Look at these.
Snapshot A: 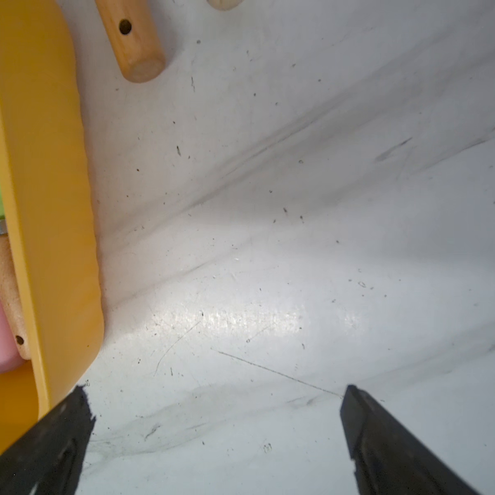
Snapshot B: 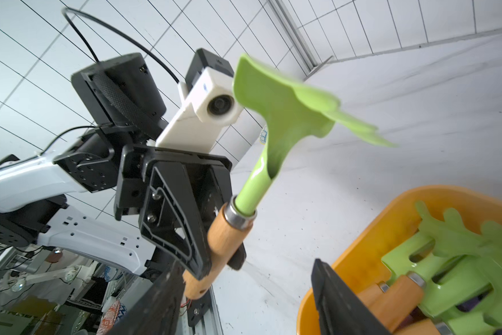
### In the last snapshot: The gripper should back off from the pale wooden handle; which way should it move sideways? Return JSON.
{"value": "left"}

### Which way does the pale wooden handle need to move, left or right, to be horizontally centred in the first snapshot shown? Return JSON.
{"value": "right"}

